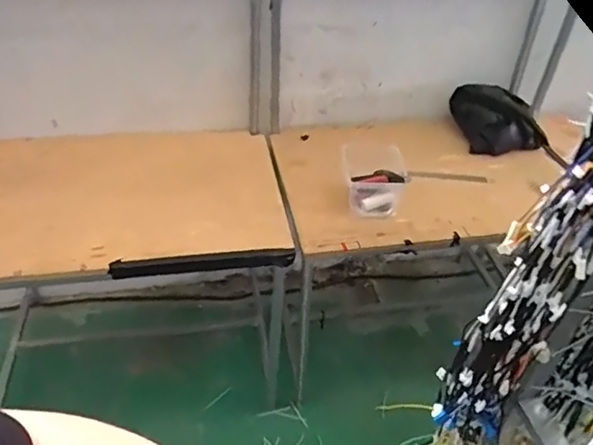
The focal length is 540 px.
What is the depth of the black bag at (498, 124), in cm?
176.2
